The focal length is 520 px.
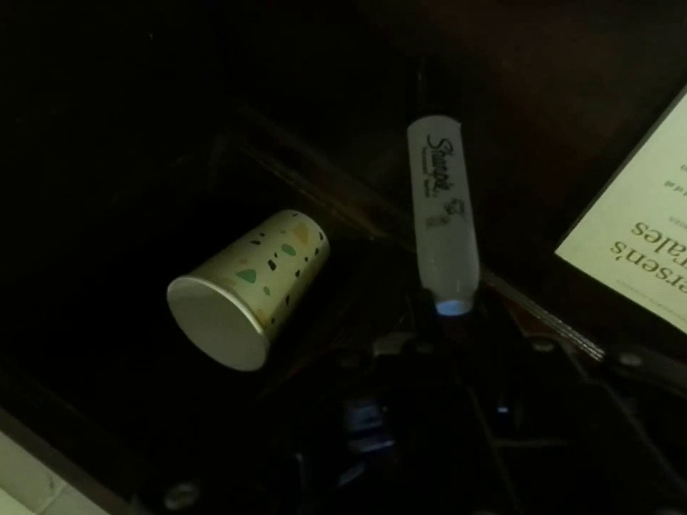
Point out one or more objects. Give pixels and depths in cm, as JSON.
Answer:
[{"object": "paper cup", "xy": [252, 286], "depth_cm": 35.5}, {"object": "marker", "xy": [442, 215], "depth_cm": 17.1}]

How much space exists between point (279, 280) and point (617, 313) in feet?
0.758

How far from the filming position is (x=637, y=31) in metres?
0.242

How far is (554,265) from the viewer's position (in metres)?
0.347

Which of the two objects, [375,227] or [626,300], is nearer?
[626,300]

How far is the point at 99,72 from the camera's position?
0.302 metres

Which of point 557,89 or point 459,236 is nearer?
point 459,236

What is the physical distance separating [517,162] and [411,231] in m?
0.099

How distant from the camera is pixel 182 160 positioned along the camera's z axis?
0.389m

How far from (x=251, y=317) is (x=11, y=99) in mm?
175

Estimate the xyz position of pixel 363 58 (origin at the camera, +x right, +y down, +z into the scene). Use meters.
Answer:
(0.012, -0.123, 0.325)

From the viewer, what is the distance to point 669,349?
1.114 ft

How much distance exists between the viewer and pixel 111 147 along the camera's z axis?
1.075ft

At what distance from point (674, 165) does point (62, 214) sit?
0.334 meters

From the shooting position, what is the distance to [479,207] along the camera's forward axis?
35.0cm

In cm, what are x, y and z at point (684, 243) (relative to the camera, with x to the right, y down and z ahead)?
(18.2, -0.7, 27.3)

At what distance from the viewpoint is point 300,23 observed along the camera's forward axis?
33.3 cm
